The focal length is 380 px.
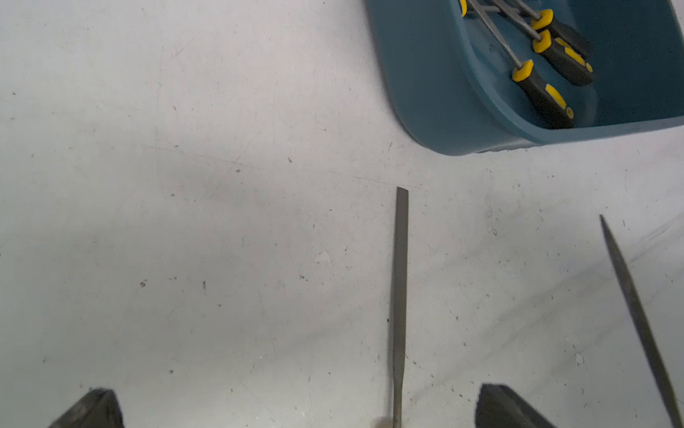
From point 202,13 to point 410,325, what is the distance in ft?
0.600

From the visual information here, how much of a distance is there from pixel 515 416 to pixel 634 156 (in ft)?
1.279

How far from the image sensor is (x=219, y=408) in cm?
15.4

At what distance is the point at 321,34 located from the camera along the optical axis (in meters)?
0.211

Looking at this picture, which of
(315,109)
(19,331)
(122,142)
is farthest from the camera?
(315,109)

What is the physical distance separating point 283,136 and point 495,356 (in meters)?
0.173

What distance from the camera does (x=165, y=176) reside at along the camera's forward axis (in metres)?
0.153

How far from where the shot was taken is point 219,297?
0.523ft

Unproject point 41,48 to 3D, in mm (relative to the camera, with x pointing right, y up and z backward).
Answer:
(-119, 61, -132)

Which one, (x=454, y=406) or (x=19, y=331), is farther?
(x=454, y=406)

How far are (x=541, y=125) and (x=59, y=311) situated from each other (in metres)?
0.319

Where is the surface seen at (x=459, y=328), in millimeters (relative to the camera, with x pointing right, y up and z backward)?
(64, -59, -233)

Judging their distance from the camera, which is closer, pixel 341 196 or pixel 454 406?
pixel 341 196

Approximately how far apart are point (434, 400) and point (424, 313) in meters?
0.041

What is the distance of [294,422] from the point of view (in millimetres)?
171

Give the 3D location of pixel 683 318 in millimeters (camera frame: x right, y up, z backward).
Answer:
(286, -81, -381)

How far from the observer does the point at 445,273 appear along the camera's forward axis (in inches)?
9.22

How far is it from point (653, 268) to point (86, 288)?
42.3 cm

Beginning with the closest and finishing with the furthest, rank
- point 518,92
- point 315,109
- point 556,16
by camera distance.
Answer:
1. point 315,109
2. point 518,92
3. point 556,16

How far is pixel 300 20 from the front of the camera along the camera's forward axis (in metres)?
0.204

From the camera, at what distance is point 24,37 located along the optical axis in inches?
5.07

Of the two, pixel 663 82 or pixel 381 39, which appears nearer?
pixel 381 39

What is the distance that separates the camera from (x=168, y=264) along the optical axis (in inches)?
5.88
